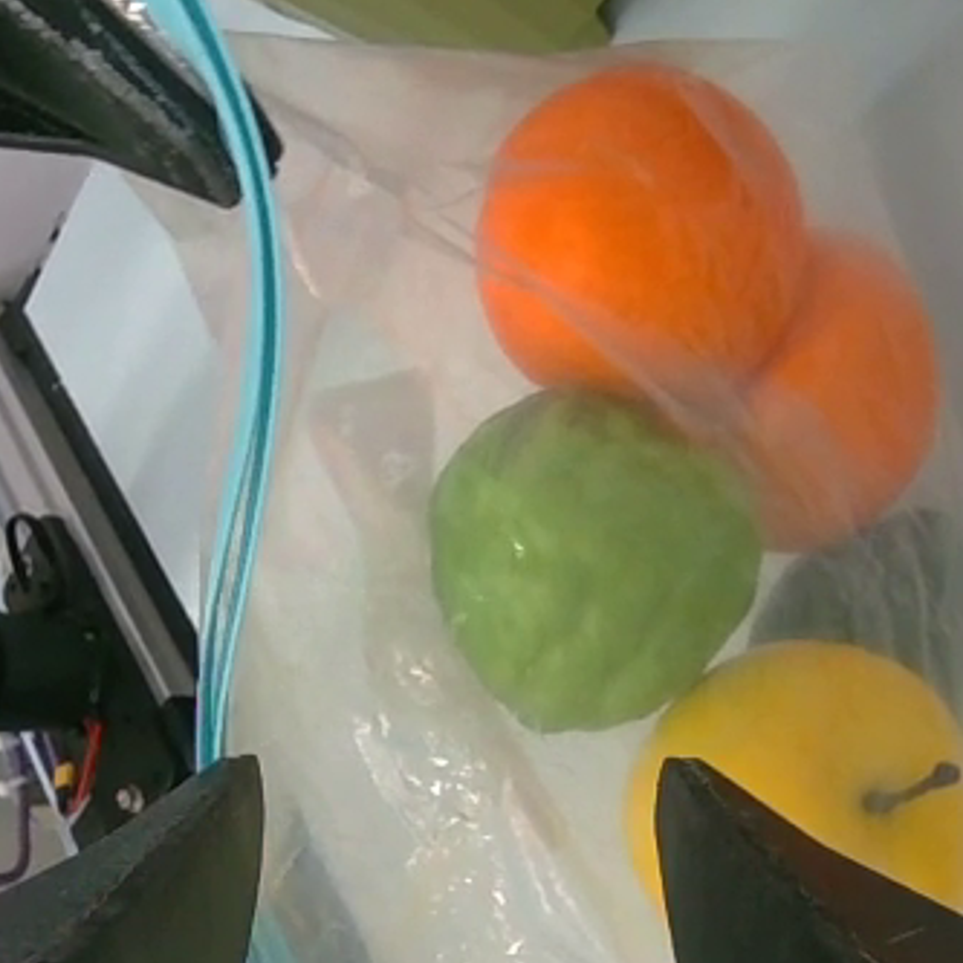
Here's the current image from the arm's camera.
- fingertips to the orange fruit at (637, 235) along approach axis: 12.9 cm
- range to the light green fruit at (594, 539) from gripper tips: 9.9 cm
- the orange fruit at (637, 235) left-right relation to gripper: right
